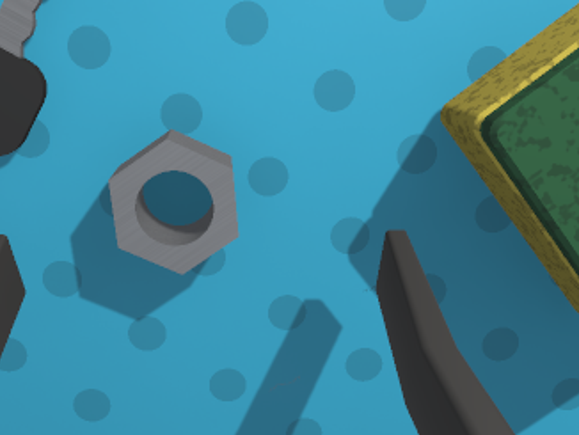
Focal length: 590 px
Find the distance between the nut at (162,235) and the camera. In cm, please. It's roughly 12.7 cm from the lens.
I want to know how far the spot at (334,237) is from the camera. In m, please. The spot at (334,237) sits about 0.141 m away.
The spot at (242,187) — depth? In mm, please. The camera is 135 mm from the spot at (242,187).
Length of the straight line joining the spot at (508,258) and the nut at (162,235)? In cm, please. 8.3 cm or so.
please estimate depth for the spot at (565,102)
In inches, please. Roughly 4.3 in from the viewpoint.
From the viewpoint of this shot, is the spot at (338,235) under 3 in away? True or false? false
